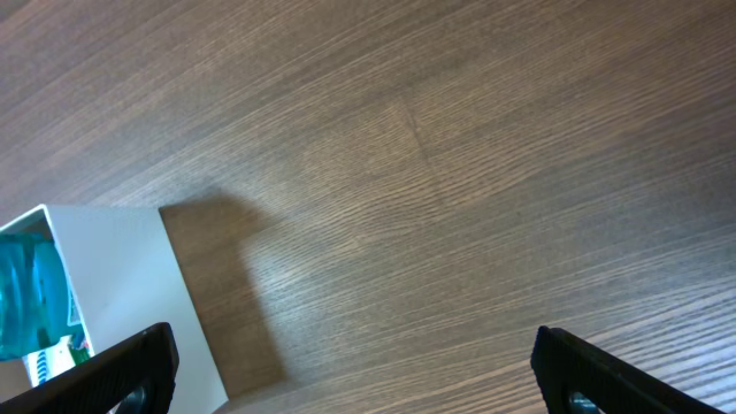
<question>What forward advance puts the fingertips level with the bottle at [37, 303]?</question>
<answer>Close to 11 centimeters.</answer>
<question>For alignment with the bottle at [37, 303], what lateral step should the arm take?</question>
<answer>Maybe 20 centimeters to the left.</answer>
